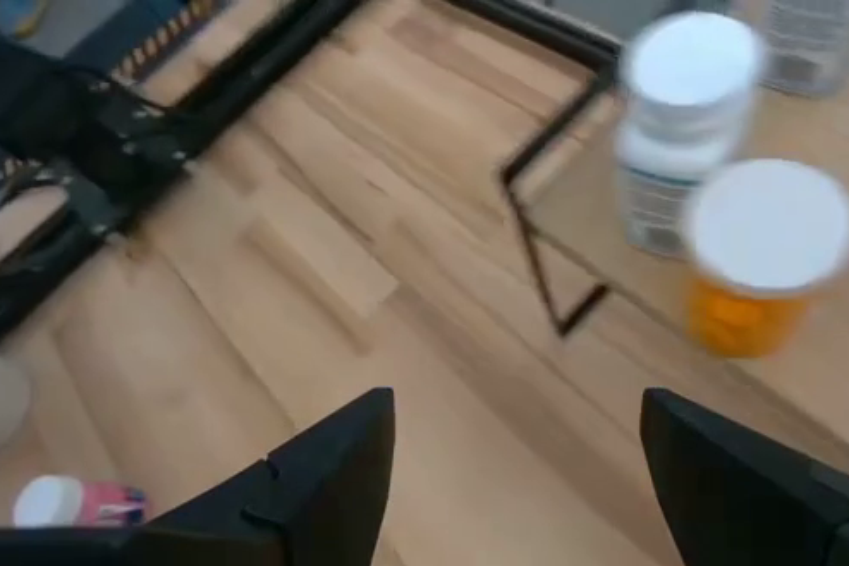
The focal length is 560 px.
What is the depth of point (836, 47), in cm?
22.5
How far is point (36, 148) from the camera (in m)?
0.479
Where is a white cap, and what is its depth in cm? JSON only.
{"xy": [772, 224], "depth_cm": 16.1}
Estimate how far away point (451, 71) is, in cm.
54.1
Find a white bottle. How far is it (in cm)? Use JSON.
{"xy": [691, 61], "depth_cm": 17.2}
